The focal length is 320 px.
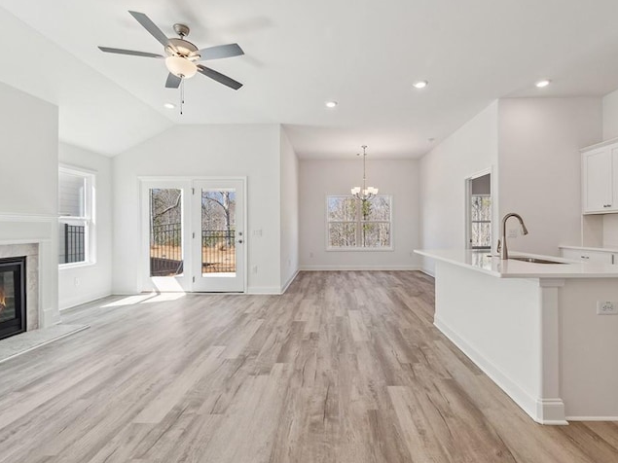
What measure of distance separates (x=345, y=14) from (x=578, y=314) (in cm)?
281

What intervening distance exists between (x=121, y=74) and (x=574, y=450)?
5.23 meters

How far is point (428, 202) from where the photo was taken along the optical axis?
26.3 ft

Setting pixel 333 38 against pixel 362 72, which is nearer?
pixel 333 38

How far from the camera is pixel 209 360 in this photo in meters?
2.88

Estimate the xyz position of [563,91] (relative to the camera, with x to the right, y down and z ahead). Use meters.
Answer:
(3.44, -1.89, 4.35)

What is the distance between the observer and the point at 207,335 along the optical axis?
3558 mm

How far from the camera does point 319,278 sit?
7504 millimetres

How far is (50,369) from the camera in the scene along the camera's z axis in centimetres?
272

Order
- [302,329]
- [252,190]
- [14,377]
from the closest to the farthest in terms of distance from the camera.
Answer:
1. [14,377]
2. [302,329]
3. [252,190]

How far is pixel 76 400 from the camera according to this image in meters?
2.22

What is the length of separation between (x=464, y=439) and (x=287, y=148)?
18.8 feet

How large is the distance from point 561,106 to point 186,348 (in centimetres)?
576

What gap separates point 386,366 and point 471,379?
639 millimetres

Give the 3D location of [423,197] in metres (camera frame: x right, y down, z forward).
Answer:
(3.01, -0.88, 8.46)

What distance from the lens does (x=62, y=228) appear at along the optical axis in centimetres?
495

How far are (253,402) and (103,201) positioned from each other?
499cm

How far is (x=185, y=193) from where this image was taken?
5.74 metres

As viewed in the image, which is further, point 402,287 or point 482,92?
point 402,287

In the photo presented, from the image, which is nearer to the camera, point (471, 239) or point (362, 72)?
point (362, 72)

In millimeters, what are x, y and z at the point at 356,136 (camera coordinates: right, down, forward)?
(970, -1931, 6554)

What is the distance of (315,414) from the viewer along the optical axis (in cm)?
203

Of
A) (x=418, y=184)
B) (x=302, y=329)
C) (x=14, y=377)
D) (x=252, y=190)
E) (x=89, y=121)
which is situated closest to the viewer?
(x=14, y=377)
